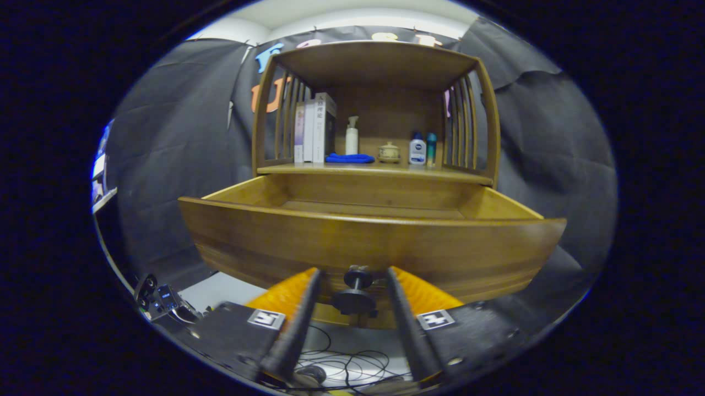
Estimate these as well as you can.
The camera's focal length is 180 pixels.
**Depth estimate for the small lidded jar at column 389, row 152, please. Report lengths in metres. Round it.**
0.57 m.

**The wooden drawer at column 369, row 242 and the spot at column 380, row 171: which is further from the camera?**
The spot at column 380, row 171.

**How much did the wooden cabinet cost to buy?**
Can't tell from the photo

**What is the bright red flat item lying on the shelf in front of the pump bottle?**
The flat item in front of the pump bottle is blue, not red.

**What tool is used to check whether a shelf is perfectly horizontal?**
A spirit level

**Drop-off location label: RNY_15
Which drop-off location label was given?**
RNY_15

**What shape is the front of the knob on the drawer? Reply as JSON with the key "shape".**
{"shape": "round"}

